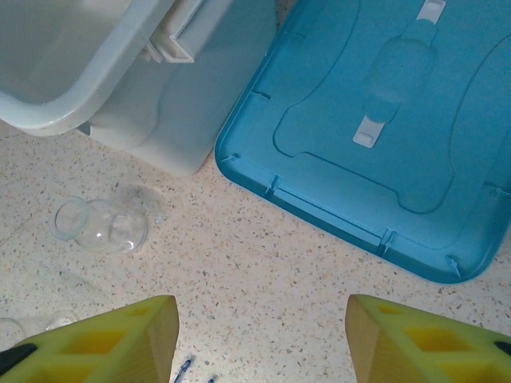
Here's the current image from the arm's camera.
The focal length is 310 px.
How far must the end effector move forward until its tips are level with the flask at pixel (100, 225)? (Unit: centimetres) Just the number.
15.1
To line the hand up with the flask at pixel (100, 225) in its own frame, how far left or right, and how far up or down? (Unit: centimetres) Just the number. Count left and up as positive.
(13.2, -6.4)
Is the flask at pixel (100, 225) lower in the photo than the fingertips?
no
